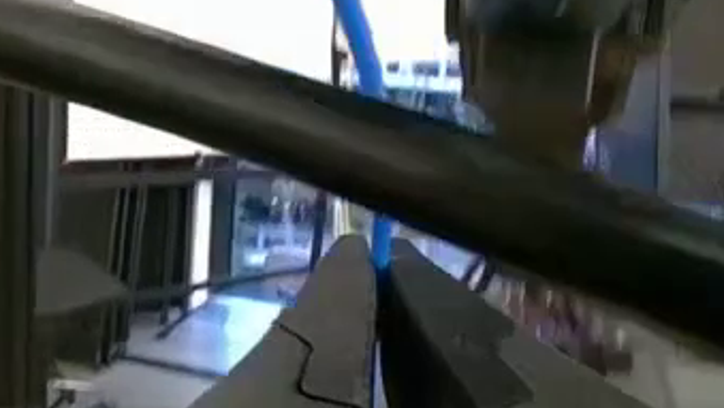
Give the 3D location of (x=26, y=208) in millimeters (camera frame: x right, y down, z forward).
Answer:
(-236, 3, 468)

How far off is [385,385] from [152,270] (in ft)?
9.770

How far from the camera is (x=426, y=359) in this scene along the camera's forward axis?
2.99 inches

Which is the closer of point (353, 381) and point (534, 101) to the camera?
point (353, 381)

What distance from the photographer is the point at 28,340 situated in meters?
0.495

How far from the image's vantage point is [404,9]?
121.28 inches

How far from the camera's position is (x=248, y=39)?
2.791 meters

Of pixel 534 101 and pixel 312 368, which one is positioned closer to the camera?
pixel 312 368

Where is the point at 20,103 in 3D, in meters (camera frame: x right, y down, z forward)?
(-0.234, -0.068, 0.450)

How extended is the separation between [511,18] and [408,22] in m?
3.009

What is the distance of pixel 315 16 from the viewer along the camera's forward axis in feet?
9.709

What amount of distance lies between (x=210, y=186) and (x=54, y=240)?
873mm

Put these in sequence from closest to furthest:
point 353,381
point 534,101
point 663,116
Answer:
1. point 353,381
2. point 534,101
3. point 663,116

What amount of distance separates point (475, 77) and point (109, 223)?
105.29 inches

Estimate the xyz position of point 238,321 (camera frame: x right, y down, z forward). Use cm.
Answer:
(-60.3, 55.9, 334.1)

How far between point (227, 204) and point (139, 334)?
28.66 inches

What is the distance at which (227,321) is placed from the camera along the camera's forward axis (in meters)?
3.327

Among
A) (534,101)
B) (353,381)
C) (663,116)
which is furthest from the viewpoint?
(663,116)

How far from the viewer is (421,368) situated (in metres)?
0.078

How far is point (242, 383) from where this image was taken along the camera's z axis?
0.063 metres

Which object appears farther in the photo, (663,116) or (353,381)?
(663,116)

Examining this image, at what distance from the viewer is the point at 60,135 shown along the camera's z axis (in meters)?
2.396

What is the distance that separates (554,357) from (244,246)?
3421 mm
